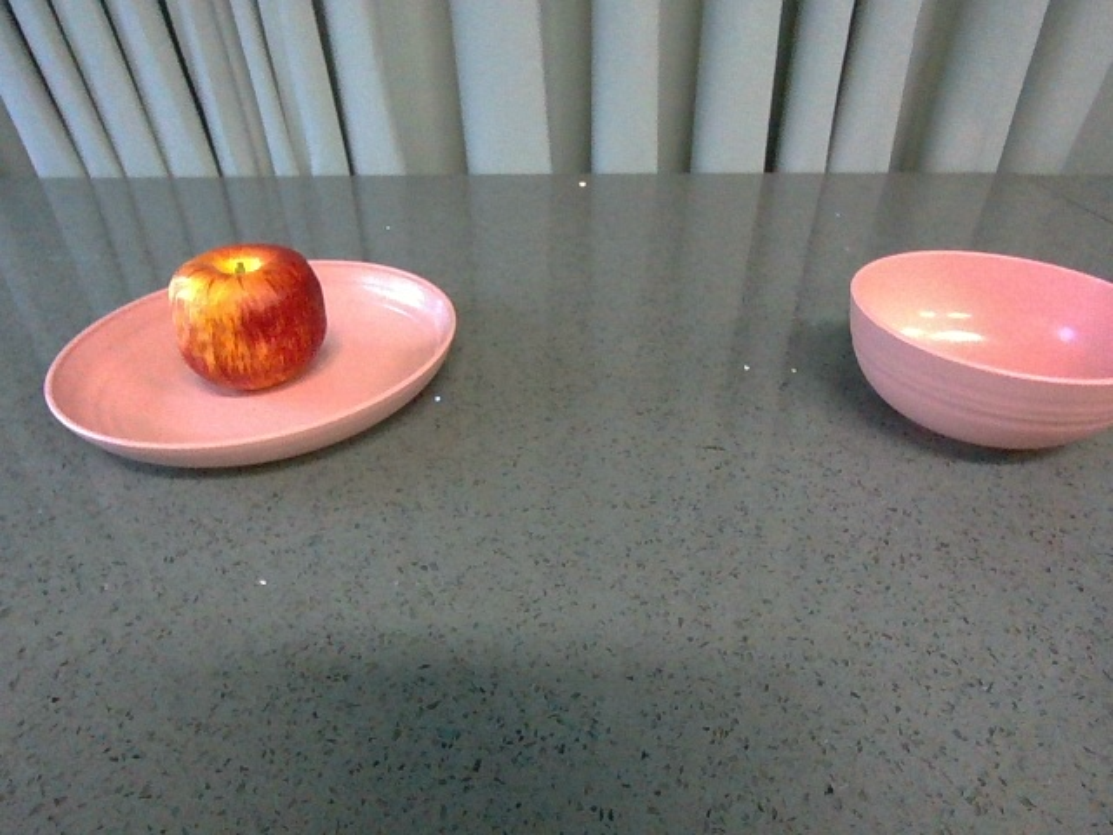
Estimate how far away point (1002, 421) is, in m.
0.275
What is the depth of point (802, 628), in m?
0.233
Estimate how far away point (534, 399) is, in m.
0.355
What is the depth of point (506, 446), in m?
0.321
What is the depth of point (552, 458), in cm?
31.2
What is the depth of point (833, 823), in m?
0.182
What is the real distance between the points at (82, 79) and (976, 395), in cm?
80.1
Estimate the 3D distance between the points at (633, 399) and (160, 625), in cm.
22.7
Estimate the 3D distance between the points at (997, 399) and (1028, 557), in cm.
6.2
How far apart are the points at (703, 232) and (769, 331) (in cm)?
17.8
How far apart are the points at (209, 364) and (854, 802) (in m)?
0.308
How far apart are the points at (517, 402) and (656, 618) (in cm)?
14.9
